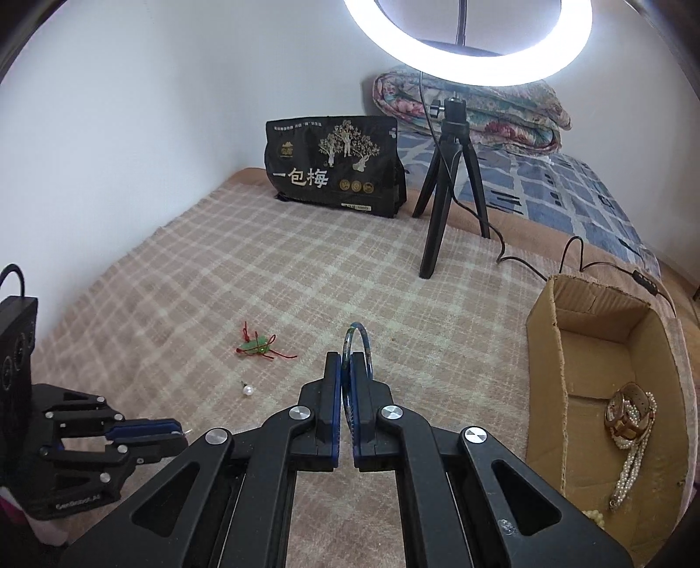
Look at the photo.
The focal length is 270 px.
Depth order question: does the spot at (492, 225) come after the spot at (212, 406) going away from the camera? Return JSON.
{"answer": true}
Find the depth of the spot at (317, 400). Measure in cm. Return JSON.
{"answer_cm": 8.7}
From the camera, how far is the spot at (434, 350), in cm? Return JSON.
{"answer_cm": 21.9}
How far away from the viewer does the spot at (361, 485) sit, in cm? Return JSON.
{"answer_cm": 14.6}
